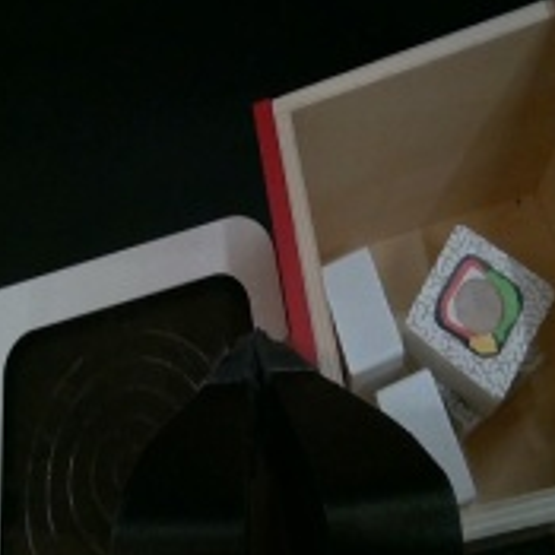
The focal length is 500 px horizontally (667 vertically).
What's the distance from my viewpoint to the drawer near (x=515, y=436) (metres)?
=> approx. 0.21 metres
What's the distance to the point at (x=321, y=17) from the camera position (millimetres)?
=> approx. 312 millimetres
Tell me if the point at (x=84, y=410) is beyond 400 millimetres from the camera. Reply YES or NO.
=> NO
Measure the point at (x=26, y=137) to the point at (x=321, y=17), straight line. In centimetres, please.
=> approx. 19 centimetres
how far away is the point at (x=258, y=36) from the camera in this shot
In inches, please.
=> approx. 12 inches
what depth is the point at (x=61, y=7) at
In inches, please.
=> approx. 14 inches
